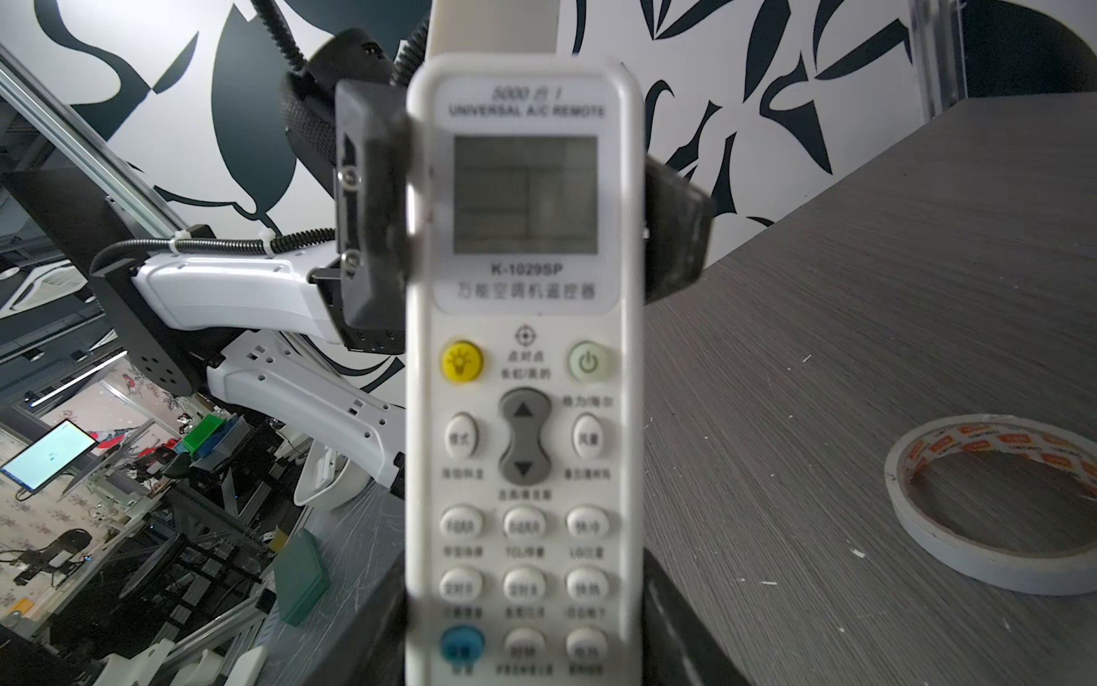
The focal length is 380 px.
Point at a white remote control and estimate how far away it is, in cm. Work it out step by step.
Location: (527, 127)
Opposite edges: (408, 370), (642, 370)
Size in pixels = 642 − 408 = 234 px
True size ≈ 4.5 cm
Distance from the camera = focal length × true size / size in pixels = 380 × 4.5 / 234 = 7.3 cm
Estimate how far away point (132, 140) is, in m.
0.556
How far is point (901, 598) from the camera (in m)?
0.223
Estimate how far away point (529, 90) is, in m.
0.071
